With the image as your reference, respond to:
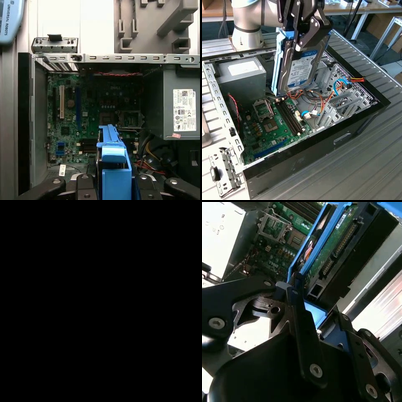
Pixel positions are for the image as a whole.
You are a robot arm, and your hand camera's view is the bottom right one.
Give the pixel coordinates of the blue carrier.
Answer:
(314,241)

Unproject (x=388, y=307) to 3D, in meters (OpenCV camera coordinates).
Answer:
(0.269, 0.019, 0.516)

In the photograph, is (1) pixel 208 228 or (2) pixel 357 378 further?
(1) pixel 208 228

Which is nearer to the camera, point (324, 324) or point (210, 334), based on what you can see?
point (210, 334)

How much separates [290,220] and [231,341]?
1.547 feet

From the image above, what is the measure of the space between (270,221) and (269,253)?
77 millimetres

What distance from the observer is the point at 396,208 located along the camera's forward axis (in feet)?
0.33

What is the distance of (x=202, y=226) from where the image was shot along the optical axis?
0.26 m

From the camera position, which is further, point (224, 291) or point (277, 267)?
point (277, 267)

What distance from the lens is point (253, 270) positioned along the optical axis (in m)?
0.42

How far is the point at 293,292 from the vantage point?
114mm

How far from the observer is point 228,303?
7.9 cm

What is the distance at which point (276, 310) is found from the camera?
0.11 m

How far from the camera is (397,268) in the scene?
269 millimetres

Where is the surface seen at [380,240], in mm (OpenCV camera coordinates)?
(52, -41, 110)

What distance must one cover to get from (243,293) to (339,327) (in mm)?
69

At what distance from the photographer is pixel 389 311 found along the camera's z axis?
1.718ft

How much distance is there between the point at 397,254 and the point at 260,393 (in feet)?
0.94

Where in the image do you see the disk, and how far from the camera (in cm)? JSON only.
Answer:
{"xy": [336, 246], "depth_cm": 11.6}
